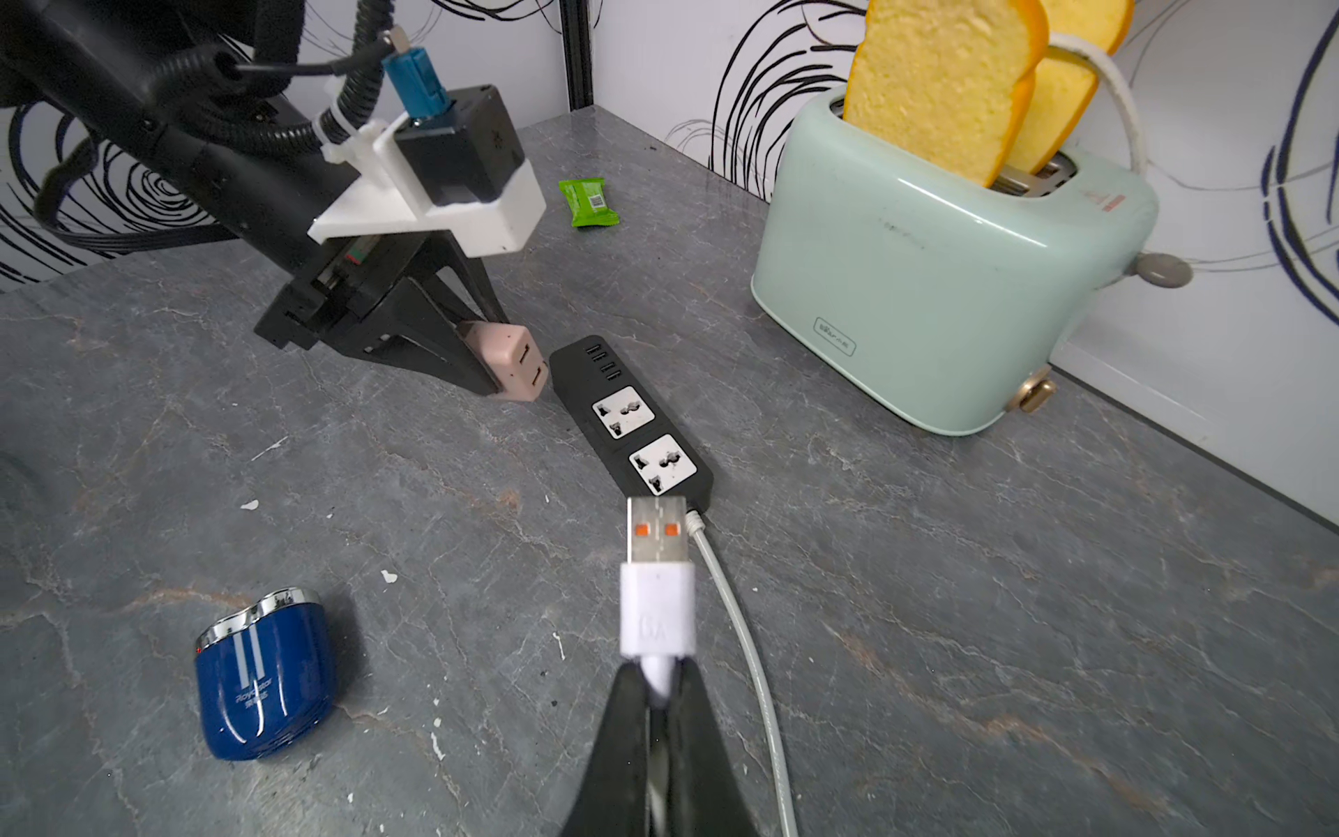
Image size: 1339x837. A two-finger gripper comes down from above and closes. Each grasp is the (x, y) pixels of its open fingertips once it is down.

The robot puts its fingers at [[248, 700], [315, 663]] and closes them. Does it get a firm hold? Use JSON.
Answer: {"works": false, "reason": "too_narrow"}

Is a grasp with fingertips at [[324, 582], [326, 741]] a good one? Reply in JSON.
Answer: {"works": true}

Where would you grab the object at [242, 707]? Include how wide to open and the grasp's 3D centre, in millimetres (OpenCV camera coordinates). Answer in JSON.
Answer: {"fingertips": [[199, 724], [357, 635]], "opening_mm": 75, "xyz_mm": [-201, 131, 251]}

